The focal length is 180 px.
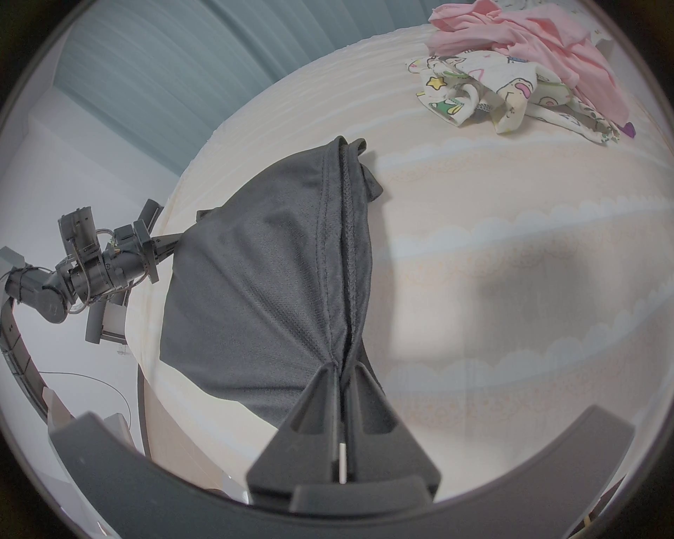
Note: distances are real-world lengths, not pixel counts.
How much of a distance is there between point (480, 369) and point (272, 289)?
0.420ft

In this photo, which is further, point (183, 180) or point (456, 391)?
point (183, 180)

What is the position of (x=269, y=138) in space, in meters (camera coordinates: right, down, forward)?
(-0.125, -0.245, 0.282)

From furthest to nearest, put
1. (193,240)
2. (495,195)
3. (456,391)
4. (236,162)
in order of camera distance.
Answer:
(236,162) → (193,240) → (495,195) → (456,391)

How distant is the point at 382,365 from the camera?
0.304 ft

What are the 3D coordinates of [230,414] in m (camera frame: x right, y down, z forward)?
(-0.094, 0.128, 0.120)

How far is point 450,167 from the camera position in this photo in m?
0.109

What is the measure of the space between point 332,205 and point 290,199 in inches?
1.64

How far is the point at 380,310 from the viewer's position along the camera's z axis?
10.3 centimetres

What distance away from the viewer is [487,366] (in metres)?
0.067

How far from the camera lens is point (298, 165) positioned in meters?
0.141

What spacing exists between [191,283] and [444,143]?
10.72 inches

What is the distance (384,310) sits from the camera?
10.3cm

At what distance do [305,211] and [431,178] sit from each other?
9.5 cm

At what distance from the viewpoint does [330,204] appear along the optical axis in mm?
115

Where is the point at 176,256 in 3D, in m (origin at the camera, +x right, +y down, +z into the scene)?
(-0.208, -0.018, 0.190)

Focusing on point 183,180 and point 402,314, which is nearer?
point 402,314

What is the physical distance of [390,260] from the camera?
110 millimetres

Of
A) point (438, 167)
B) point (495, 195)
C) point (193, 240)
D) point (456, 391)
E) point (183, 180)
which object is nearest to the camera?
point (456, 391)

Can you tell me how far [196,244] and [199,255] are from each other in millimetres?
20

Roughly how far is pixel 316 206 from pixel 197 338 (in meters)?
0.164

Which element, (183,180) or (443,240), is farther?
(183,180)

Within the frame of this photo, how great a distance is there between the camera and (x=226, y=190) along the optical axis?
279mm
